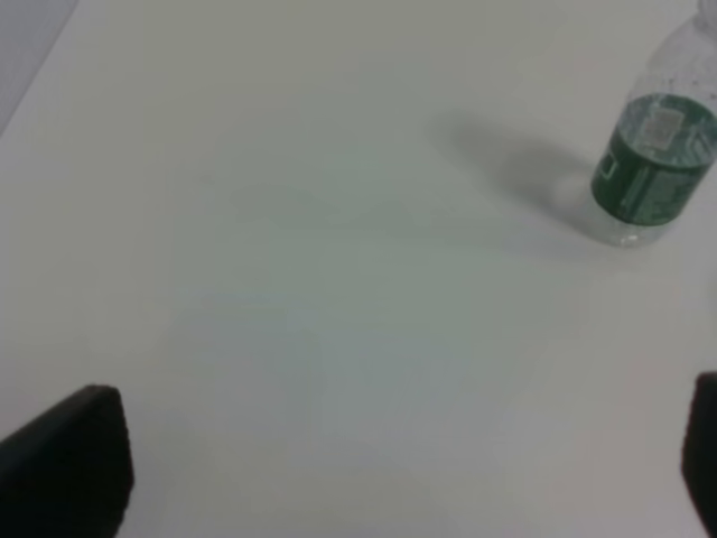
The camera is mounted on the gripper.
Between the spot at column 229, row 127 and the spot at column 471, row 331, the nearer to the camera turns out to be the spot at column 471, row 331.
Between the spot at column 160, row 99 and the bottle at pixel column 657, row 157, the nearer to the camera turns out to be the bottle at pixel column 657, row 157.
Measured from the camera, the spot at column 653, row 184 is 36 centimetres away.
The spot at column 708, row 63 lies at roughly 32 centimetres from the camera.
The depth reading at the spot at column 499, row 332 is 36 centimetres.
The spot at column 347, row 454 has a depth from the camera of 31 centimetres.
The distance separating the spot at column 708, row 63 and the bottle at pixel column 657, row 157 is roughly 5 centimetres.
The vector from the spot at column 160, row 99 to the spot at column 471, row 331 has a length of 27 centimetres.
